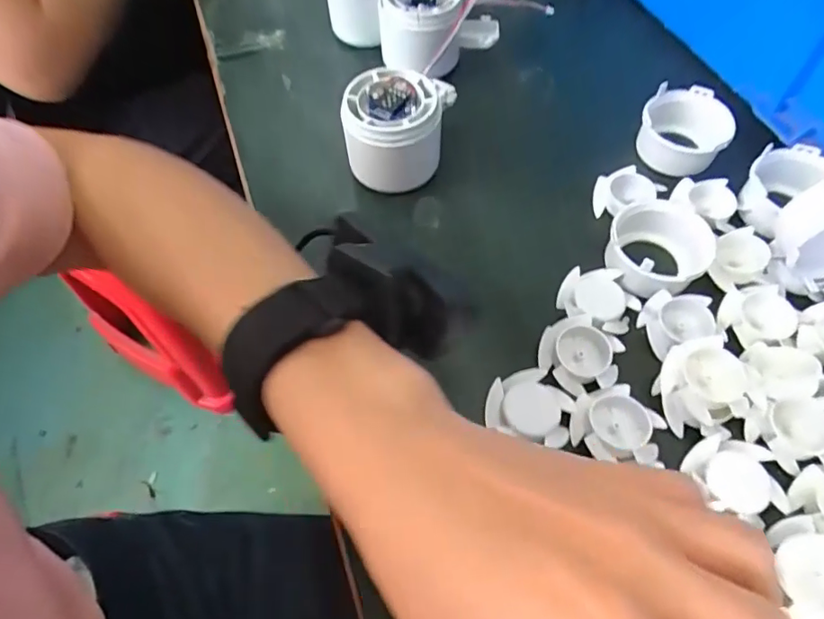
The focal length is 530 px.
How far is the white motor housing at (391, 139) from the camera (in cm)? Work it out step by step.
Opposite edges: (390, 68), (390, 193)
Actual span: about 7.7 cm
Span in pixels = 193 - 68 = 125 px
Distance = focal length * actual span / span in pixels = 530 * 7.7 / 125 = 32.6 cm
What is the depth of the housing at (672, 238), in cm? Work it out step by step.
Opposite edges: (605, 248), (716, 248)
Actual span: about 6.2 cm
Span in pixels = 716 - 605 = 111 px
Distance = focal length * actual span / span in pixels = 530 * 6.2 / 111 = 29.6 cm
